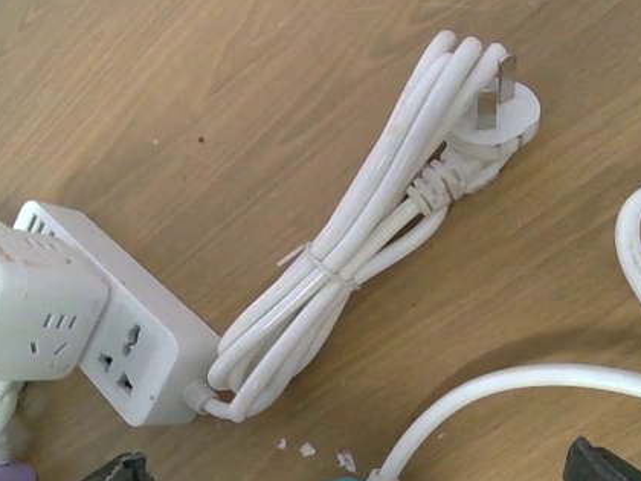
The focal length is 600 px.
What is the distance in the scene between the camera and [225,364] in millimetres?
241

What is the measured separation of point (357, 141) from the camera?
268mm

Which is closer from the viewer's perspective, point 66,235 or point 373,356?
point 373,356

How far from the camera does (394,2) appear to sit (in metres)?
0.272

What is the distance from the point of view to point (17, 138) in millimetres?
430

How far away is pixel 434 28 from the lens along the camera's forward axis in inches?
10.13

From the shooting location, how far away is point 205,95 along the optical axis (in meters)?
0.330

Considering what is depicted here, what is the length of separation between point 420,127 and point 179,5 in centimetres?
21.8

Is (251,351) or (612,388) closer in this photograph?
(612,388)

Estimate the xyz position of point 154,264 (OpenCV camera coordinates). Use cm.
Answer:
(-8.9, 1.4, 32.8)

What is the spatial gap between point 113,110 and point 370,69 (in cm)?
17.8

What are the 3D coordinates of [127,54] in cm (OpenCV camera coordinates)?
(-11.6, -11.2, 37.6)

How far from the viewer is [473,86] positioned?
0.196 m

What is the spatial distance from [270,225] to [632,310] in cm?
16.2

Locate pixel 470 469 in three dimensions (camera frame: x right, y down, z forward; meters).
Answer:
(0.055, 0.084, 0.212)

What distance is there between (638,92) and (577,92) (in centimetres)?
2.1

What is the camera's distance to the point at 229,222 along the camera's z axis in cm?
30.3

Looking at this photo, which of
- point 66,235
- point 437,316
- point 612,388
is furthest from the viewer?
point 66,235

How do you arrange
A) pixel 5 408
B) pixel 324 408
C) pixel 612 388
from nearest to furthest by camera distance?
1. pixel 612 388
2. pixel 324 408
3. pixel 5 408

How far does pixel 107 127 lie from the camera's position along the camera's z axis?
374 mm

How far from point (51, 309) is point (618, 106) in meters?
0.246

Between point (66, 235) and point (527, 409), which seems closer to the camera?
point (527, 409)

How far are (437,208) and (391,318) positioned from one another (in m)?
0.049
